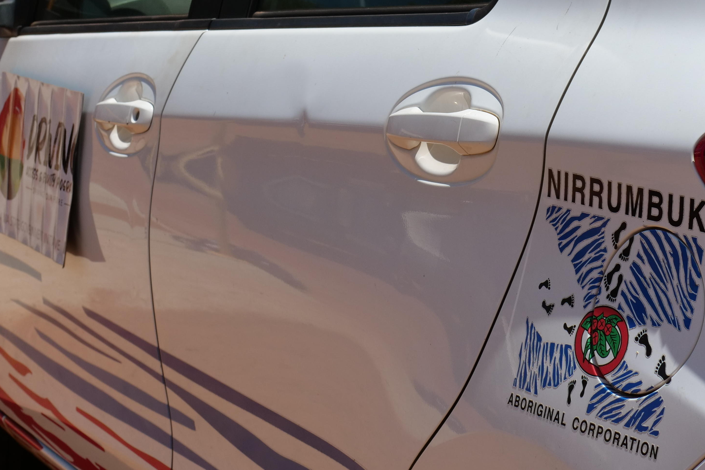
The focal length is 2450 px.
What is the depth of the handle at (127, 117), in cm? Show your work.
Edges: (95, 109), (152, 118)
Physical size ≈ 7.9 cm
Size in pixels = √((152 - 95)² + (118 - 109)²) = 58 px
Distance from the camera = focal length × physical size / size in pixels = 2450 × 7.9 / 58 = 333.7 cm
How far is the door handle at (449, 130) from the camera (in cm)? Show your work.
Edges: (386, 129), (498, 133)
Physical size ≈ 11.2 cm
Size in pixels = √((498 - 386)² + (133 - 129)²) = 112 px
Distance from the camera = focal length × physical size / size in pixels = 2450 × 11.2 / 112 = 245.0 cm
